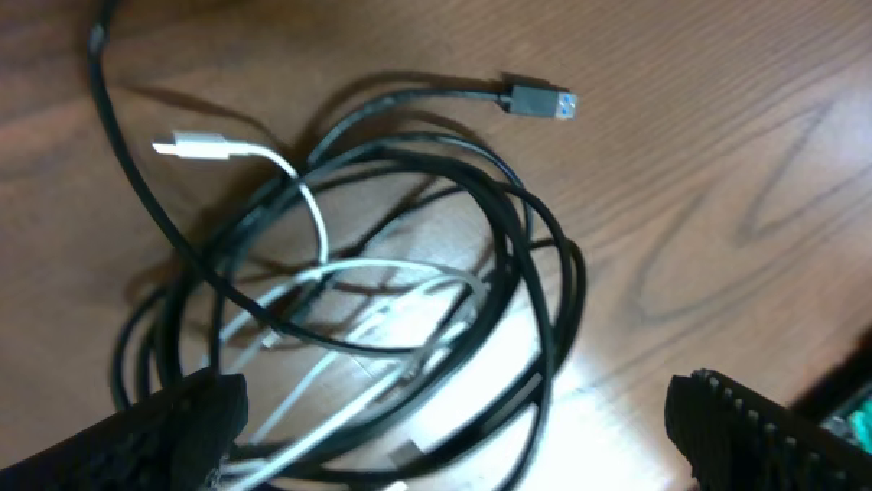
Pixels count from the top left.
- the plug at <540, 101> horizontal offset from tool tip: Right: 4.0 centimetres.
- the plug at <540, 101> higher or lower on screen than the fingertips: Higher.
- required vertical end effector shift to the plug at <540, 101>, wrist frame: Up: 2.8 centimetres.
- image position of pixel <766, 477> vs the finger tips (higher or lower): Lower.
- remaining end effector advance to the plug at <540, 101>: 16.6 centimetres.
